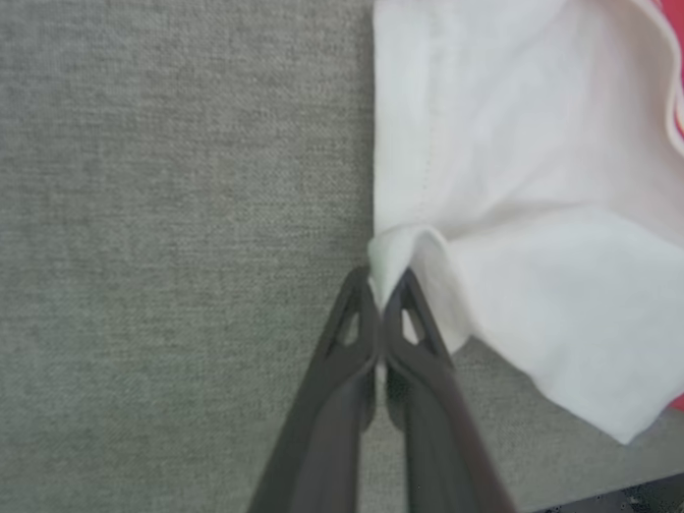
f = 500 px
In this image, the depth of the spot at pixel <485, 186> is roughly five inches.
The camera's distance to the spot at pixel <210, 456> comes out to five inches.
Weighing the spot at pixel <361, 335> against the spot at pixel <198, 176> for camera distance, the nearer is the spot at pixel <361, 335>.
